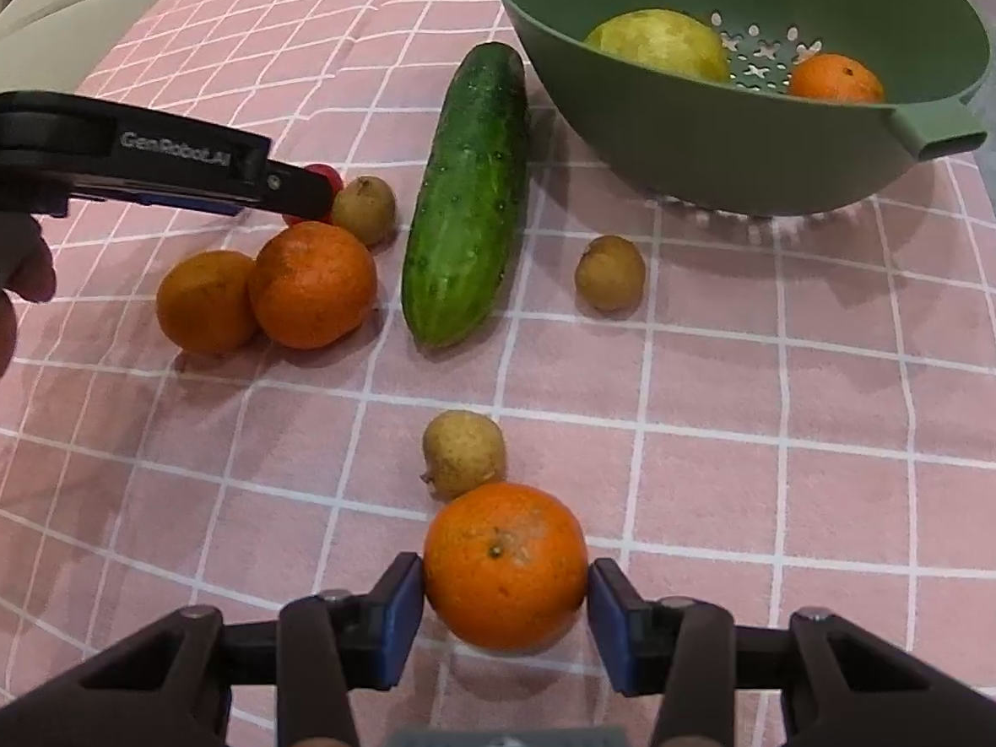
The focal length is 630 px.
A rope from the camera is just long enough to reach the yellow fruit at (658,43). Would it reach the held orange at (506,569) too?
yes
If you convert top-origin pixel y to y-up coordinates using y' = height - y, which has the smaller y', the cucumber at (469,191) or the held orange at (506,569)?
the held orange
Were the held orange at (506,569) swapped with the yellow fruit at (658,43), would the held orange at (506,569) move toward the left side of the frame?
no
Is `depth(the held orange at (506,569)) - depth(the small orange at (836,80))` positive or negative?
negative
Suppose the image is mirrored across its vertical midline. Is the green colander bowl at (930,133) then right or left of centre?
left
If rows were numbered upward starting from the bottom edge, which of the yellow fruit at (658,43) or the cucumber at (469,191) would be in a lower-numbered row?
the cucumber
